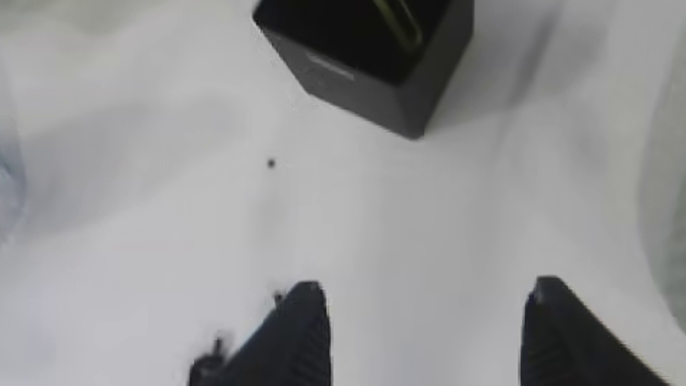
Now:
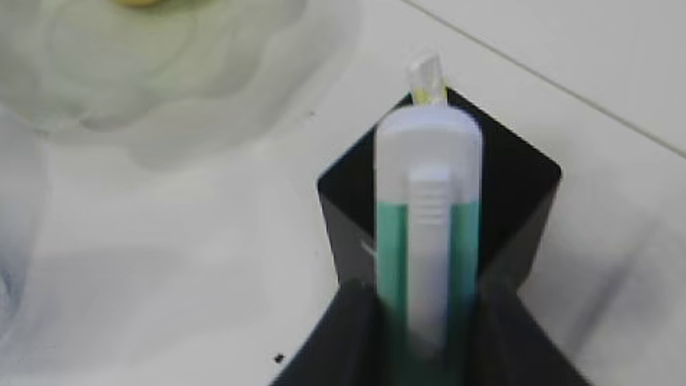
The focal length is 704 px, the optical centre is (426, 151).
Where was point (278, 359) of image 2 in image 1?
[270, 164]
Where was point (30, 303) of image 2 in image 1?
[37, 181]
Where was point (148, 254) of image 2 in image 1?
[125, 112]
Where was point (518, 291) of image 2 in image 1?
[461, 62]
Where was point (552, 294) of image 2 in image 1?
[497, 52]
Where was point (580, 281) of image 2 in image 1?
[519, 33]
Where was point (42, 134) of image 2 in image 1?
out of view
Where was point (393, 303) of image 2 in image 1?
moved
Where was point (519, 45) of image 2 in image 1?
out of view
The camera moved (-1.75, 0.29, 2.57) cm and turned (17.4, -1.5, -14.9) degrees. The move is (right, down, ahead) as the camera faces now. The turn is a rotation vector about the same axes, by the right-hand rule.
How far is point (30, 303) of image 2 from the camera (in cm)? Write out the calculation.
In image 1: (37, 181)
Lens distortion: small
Corrected for the turn = (37, 181) rotated by (-17.4, 1.5, 14.9) degrees = (24, 295)
Shift in y = 295 - 303 = -8 px, too small to triangulate
Depth by eye ≈ 36.0 cm
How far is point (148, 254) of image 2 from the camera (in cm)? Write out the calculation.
In image 1: (125, 112)
Lens distortion: small
Corrected for the turn = (125, 112) rotated by (-17.4, 1.5, 14.9) degrees = (135, 251)
Shift in x = 135 - 148 = -13 px
Pixels from centre = 135 - 426 = -291 px
Depth = (focal length · move right - pixels from centre · move ahead) / shift = (704 · (-1.75) - (-291) · 2.57) / (-13) = (-1232 - (-747.87)) / (-13) = -484.13 / (-13) = 37.2 cm
